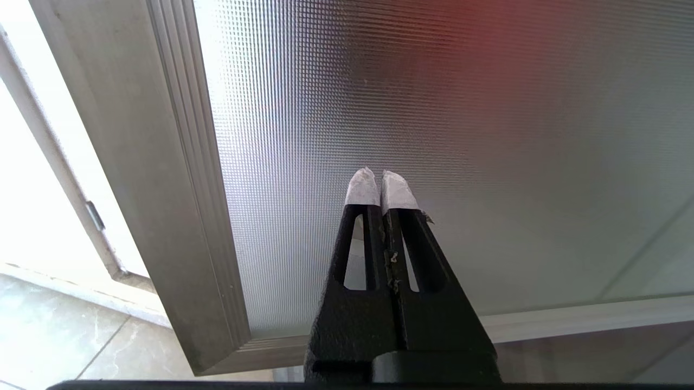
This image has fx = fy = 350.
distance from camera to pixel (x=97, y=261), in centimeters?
Relative to the camera, pixel (x=97, y=261) sits at a depth of 106.4 cm.
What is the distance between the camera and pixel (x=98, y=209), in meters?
In camera coordinates, pixel (x=98, y=209) has a depth of 0.940 m.
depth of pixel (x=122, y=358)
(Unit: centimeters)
Pixel (x=122, y=358) has a depth from the camera of 109.1 cm.
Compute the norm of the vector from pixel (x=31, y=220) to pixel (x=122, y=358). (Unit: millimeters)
Pixel (x=31, y=220) and pixel (x=122, y=358) are 495 mm apart.
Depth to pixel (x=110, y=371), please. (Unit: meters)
Seen from the camera, pixel (x=110, y=371) lies at a depth of 1.052 m.
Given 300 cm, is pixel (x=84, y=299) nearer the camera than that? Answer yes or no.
Yes.
